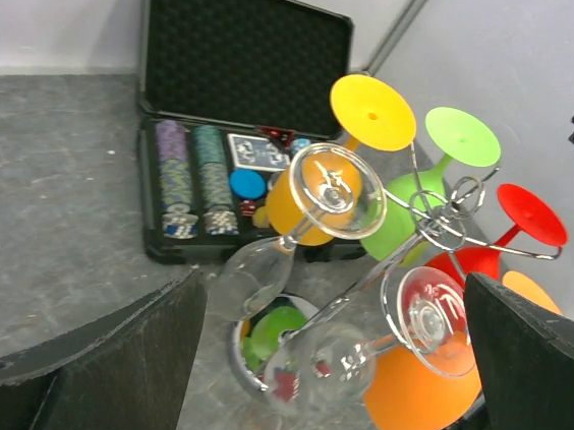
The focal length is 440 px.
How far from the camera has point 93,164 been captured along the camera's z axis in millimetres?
622

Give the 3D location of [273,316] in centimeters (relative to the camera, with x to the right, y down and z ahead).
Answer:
(-1.7, 13.4, 58.1)

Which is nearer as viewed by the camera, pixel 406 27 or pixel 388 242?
pixel 388 242

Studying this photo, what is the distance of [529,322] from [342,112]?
0.261 meters

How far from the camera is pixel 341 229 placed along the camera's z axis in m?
0.266

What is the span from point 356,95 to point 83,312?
0.383 metres

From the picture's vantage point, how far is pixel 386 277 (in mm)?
261

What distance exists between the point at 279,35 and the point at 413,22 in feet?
1.368

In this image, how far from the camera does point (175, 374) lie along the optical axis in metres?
0.124

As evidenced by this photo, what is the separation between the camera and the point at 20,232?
0.537 m

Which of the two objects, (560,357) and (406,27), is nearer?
(560,357)

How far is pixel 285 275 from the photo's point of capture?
0.373 meters

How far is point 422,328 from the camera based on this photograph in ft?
0.794

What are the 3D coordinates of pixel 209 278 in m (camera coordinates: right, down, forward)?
(-0.100, 0.083, 0.592)

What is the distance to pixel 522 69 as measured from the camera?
2.616 feet

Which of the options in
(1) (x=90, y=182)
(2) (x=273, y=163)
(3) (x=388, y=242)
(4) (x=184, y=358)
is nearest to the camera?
(4) (x=184, y=358)

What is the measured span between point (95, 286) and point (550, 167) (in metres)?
0.789
